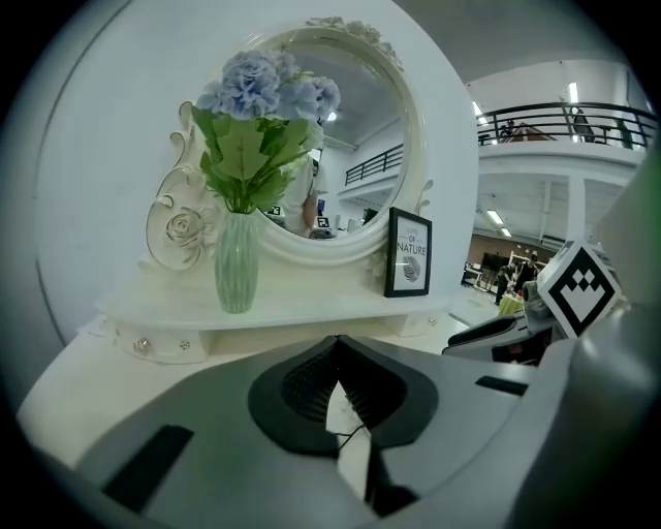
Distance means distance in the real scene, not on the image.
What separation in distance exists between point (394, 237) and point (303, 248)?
0.20 meters

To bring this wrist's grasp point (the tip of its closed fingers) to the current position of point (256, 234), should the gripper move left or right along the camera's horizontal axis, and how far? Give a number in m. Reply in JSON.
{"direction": "left", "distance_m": 0.102}

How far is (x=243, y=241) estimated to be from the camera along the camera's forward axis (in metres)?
0.16

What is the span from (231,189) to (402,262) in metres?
0.35

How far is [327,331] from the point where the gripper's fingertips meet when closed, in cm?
23.6

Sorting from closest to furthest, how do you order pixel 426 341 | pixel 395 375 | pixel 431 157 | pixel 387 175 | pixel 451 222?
pixel 395 375 < pixel 426 341 < pixel 431 157 < pixel 451 222 < pixel 387 175

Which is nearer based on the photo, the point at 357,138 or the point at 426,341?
the point at 426,341

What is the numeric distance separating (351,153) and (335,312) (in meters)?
5.87

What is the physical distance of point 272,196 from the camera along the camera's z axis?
176mm

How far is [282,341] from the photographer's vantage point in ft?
0.87

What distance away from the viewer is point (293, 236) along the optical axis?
281 mm

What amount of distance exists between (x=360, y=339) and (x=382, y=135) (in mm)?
5363

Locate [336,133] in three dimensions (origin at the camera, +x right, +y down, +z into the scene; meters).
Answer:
(0.096, -3.805, 3.840)

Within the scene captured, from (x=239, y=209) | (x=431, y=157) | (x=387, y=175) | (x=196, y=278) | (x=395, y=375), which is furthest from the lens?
(x=387, y=175)

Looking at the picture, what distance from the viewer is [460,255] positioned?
0.67m

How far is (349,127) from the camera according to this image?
12.614ft

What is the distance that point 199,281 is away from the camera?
0.762ft

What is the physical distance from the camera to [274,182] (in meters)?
0.17

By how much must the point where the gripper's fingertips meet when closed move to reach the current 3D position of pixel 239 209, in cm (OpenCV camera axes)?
(-12.0, -11.7, 5.5)

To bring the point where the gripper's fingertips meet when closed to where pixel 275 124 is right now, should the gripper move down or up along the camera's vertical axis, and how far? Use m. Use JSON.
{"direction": "up", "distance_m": 0.178}

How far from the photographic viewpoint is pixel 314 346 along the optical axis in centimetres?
9.1

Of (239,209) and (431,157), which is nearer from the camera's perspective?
(239,209)

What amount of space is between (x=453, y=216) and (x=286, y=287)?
2.233ft

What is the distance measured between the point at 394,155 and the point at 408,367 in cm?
479.4

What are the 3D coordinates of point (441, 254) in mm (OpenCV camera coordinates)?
(425, -31, 540)

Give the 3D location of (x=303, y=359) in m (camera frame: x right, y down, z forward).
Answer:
(-0.016, 0.052, 0.075)

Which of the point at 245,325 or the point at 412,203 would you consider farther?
the point at 412,203
